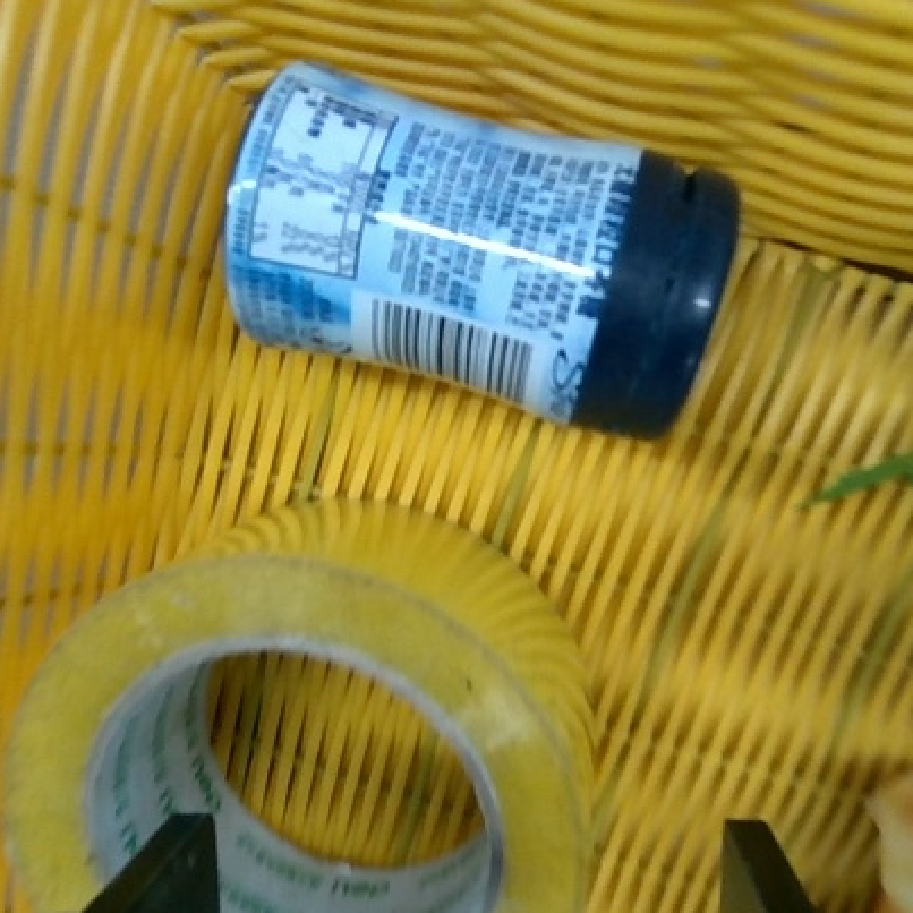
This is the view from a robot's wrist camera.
Prompt: Taking x to grow rightward, would the offset dx = x_centre - x_object for the yellow tray seen at (825, 406) be positive or negative?
1: negative
2: positive
Response: 1

Prompt: If y increases upward from the bottom of the image, is the y of the blue-white label seen at (483, 250) minus the y of the tape seen at (544, 732) positive or negative?
1: positive
2: negative
Response: 1

